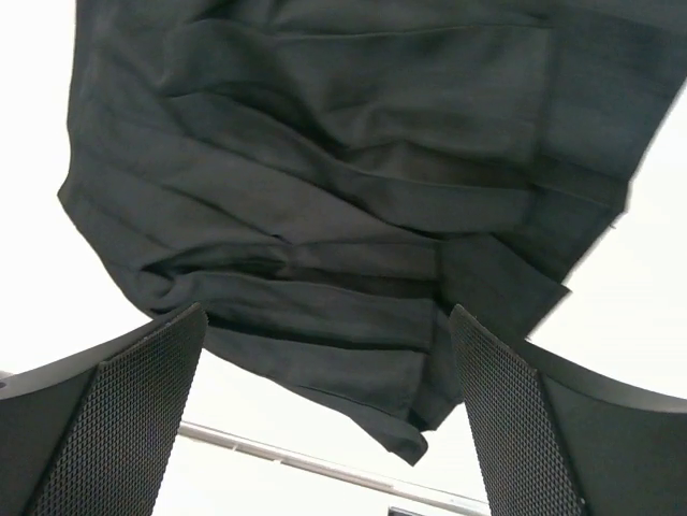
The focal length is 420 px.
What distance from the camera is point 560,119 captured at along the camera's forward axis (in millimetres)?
243

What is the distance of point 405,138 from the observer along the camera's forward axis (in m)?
0.261

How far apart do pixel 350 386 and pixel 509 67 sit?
0.253m

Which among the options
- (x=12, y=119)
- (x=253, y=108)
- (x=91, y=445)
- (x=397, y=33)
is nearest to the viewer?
(x=91, y=445)

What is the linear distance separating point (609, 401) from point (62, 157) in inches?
18.53

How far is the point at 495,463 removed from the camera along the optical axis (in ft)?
0.355

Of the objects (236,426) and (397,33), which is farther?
(236,426)

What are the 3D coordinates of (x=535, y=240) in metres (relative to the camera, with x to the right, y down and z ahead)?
(0.126, -0.016, 0.276)

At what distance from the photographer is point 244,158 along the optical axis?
309 mm

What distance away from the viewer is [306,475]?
461 mm

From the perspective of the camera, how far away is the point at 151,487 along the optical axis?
0.111m

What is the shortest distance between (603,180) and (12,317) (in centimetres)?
66.1

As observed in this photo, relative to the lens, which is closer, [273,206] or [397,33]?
[397,33]

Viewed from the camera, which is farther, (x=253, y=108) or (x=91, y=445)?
(x=253, y=108)

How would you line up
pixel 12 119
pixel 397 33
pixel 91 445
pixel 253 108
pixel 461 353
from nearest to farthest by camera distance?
1. pixel 91 445
2. pixel 461 353
3. pixel 397 33
4. pixel 253 108
5. pixel 12 119

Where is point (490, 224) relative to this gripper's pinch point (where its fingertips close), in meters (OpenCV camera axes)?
(0.100, -0.042, 0.118)

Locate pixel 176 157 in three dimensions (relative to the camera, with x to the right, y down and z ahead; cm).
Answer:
(-13.1, -8.4, 32.7)

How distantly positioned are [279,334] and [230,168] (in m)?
0.142

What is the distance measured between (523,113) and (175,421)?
235 mm

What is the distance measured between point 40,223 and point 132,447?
450 millimetres

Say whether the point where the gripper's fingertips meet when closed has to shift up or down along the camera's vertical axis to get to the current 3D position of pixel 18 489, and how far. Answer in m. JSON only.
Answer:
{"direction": "down", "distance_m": 0.020}

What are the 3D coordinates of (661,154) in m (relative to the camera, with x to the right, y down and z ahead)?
(0.184, -0.064, 0.241)

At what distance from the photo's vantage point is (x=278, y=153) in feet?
0.973

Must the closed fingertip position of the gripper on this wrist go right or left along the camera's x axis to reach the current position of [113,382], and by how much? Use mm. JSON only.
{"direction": "left", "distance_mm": 45}

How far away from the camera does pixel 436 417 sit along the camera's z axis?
352 millimetres

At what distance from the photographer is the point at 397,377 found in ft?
1.079

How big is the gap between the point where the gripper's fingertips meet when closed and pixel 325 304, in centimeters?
18.0
